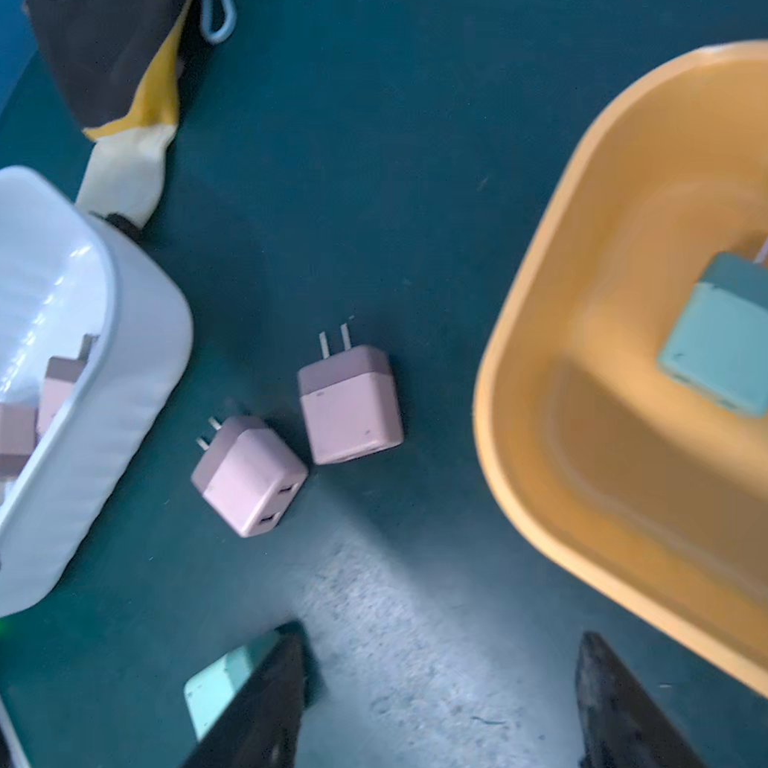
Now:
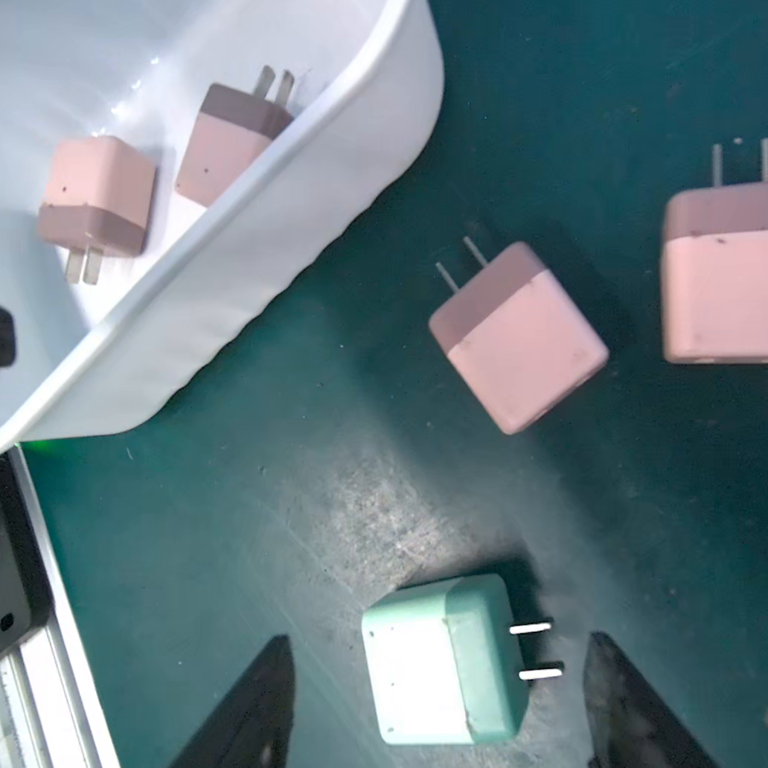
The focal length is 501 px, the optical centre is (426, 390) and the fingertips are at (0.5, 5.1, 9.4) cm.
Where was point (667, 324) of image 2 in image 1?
[312, 446]
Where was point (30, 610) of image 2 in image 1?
out of view
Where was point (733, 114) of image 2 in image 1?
[338, 308]
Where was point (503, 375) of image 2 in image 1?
[234, 499]
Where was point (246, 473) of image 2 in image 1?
[124, 609]
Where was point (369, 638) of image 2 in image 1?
[189, 698]
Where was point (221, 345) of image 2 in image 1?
[89, 523]
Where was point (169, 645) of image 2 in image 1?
[92, 754]
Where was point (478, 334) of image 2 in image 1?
[217, 477]
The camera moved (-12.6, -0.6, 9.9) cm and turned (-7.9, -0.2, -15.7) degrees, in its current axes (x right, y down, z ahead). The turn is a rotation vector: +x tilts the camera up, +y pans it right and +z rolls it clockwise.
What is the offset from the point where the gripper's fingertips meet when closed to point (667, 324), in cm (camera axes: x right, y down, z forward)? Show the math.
Same point in image 1: (312, 446)
Lens distortion: small
With the camera's turn undone = (312, 446) rotated by (7.9, 0.2, 15.7) degrees = (313, 345)
Disparity in x = 313 − 667 = -354 px
Pixels from centre = 313 − 426 = -113 px
Depth = (focal length × move right − pixels from centre × move ahead) / disparity = (501 × (-12.6) − (-113) × 9.9) / (-354) = (-6312.6 − (-1118.7)) / (-354) = -5193.9 / (-354) = 14.7 cm
Right of the camera = (x − centre x) × depth / focal length = (667 − 426) × 14.7 / 501 = 7.1 cm
Down from the camera = (y − centre y) × depth / focal length = (324 − 390) × 14.7 / 501 = -1.9 cm
Offset = (right, down, depth) − fingertips = (7.1, -1.9, 14.7) − (0.5, 5.1, 9.4) = (6.6, -7.0, 5.3) cm
Between the fingers? no
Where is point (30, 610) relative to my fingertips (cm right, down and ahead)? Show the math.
Same point in image 1: out of view, so can't triangulate
Depth by eye ≈ 23.8 cm
Right of the camera ≈ -18.8 cm
Down from the camera ≈ 9.8 cm
Offset = (right, down, depth) − fingertips = (-18.8, 9.8, 23.8) − (0.5, 5.1, 9.4) = (-19.3, 4.7, 14.4) cm
Between the fingers? no
